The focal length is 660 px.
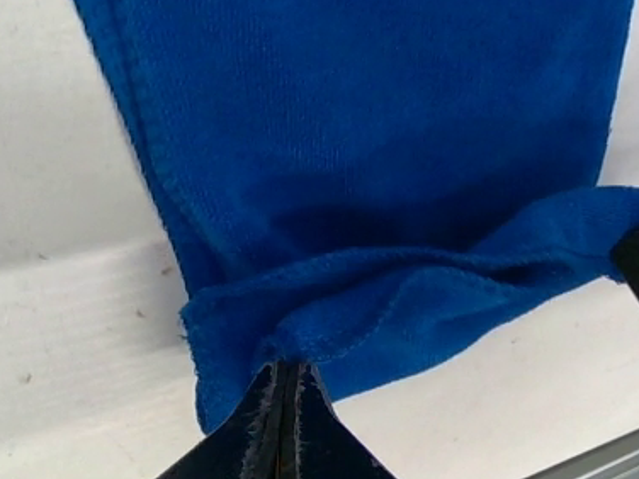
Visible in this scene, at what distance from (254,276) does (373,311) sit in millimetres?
36

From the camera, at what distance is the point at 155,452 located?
22.2cm

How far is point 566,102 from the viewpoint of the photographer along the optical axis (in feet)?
0.674

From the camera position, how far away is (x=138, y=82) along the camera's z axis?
0.152m

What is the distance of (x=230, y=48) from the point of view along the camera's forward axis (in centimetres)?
15.7

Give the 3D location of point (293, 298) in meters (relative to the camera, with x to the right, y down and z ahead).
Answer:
(-0.007, 0.016, 0.175)

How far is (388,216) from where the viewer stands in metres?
0.199

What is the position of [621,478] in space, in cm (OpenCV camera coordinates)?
(18.0, 14.3, 38.7)

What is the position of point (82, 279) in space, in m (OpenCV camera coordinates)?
(-0.063, 0.011, 0.176)

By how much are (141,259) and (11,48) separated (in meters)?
0.063

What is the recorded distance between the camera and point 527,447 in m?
0.325

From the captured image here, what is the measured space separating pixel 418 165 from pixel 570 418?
0.197 meters

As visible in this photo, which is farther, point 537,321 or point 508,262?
point 537,321

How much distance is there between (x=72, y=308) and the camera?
0.179 metres

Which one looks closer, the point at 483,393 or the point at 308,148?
the point at 308,148

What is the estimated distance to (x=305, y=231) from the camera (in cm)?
18.9

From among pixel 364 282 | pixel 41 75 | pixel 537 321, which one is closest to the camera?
pixel 41 75

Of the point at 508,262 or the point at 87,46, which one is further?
the point at 508,262

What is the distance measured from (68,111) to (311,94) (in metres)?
0.059

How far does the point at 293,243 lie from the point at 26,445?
0.333 ft

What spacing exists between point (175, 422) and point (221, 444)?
12.9cm

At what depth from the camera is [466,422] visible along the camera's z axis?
289 mm

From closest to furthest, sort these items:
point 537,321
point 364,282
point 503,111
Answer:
point 364,282 → point 503,111 → point 537,321
